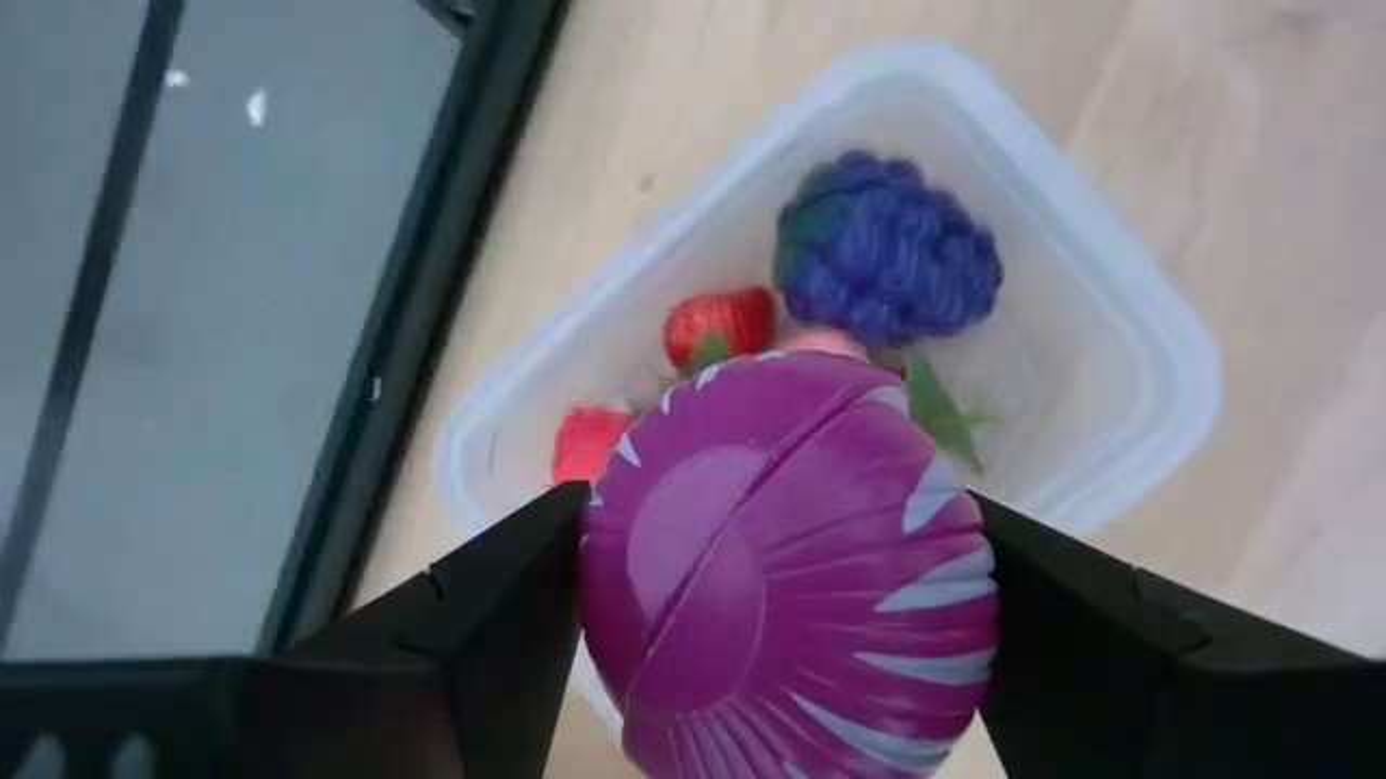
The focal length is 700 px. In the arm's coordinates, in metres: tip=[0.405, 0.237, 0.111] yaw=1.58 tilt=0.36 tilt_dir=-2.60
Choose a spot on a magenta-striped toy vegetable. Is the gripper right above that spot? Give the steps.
Magenta-striped toy vegetable: pixel (785, 568)
Going straight down, the gripper lands at: (763, 518)
Error right in the image: about 0.005 m
Error up in the image: about 0.002 m
Image right, in the arm's axes = (cos(yaw), sin(yaw)) = (cos(1.58), sin(1.58)) = (-0.009, 1.000)
Image up, in the arm's axes = (-sin(yaw), cos(yaw)) = (-1.000, -0.009)
Move = error right * image right + error up * image up = 0.005 * (-0.009, 1.000) + 0.002 * (-1.000, -0.009) = (-0.002, 0.005) m
New position = tip + move = (0.405, 0.237) + (-0.002, 0.005) = (0.403, 0.242) m
Length of the move = sqrt((-0.002)^2 + 0.005^2) = 0.005 m
Lined up (within 0.02 m)? 0.005 < 0.02, so yes
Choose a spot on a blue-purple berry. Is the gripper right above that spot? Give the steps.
Blue-purple berry: pixel (888, 245)
Going straight down, the gripper lands at: (763, 518)
Error right in the image: about 0.022 m
Error up in the image: about 0.053 m
Image right, in the arm's axes = (cos(yaw), sin(yaw)) = (cos(1.58), sin(1.58)) = (-0.009, 1.000)
Image up, in the arm's axes = (-sin(yaw), cos(yaw)) = (-1.000, -0.009)
Move = error right * image right + error up * image up = 0.022 * (-0.009, 1.000) + 0.053 * (-1.000, -0.009) = (-0.053, 0.022) m
New position = tip + move = (0.405, 0.237) + (-0.053, 0.022) = (0.352, 0.259) m
Length of the move = sqrt((-0.053)^2 + 0.022^2) = 0.057 m
Lined up (within 0.02 m)? 0.057 >= 0.02, so no
